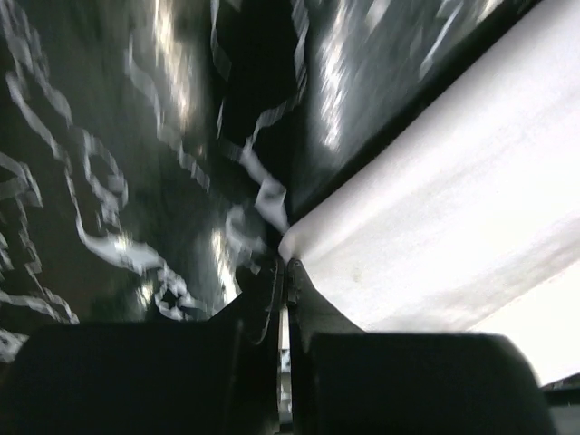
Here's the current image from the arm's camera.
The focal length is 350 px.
From this vantage point, how far off is the surface at (229, 151)? Spell it out. Twelve centimetres.
Guess how far the surface at (207, 229) is from the lens. Spell it out. Fourteen centimetres.
i need the depth for the surface at (356, 342)
Spell it out. Three centimetres.
Please report the distance between the lens and the surface at (247, 163). Spell it out. Twelve centimetres.
What's the depth of the surface at (54, 291) in this frame? Spell it out. Fifteen centimetres.
